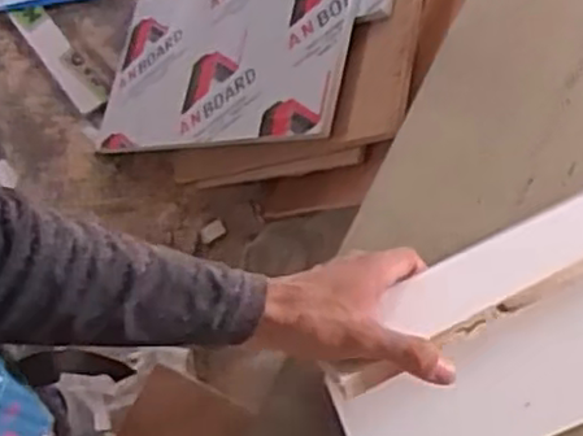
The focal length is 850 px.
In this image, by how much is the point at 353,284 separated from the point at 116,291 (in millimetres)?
152

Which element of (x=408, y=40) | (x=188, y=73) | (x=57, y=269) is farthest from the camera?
(x=188, y=73)

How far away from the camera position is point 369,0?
1.17 metres

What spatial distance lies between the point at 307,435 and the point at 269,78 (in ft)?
2.33

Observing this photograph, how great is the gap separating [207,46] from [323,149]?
11.82 inches

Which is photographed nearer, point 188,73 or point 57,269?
point 57,269

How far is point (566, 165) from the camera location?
69.0 centimetres

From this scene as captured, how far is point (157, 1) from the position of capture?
4.880 ft

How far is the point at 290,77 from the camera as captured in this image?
1217 millimetres

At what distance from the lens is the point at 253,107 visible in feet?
4.09

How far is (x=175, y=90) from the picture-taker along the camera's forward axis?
1.40 metres

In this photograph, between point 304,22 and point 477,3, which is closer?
point 477,3

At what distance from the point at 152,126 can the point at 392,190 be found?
2.635 ft

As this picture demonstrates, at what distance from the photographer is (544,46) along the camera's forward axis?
715mm

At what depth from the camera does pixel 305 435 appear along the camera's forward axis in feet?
2.10

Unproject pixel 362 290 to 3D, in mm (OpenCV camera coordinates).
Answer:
(47, 47, 555)

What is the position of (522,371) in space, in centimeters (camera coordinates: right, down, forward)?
(17.2, 11.4, 63.5)

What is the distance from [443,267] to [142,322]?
232 mm

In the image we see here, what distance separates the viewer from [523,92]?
2.314ft

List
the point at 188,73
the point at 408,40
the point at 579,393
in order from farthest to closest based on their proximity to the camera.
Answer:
the point at 188,73 → the point at 408,40 → the point at 579,393

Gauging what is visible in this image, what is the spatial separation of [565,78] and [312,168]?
589 mm

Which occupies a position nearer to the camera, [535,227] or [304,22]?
[535,227]

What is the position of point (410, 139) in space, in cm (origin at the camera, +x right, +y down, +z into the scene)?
(9.9, -6.5, 69.7)
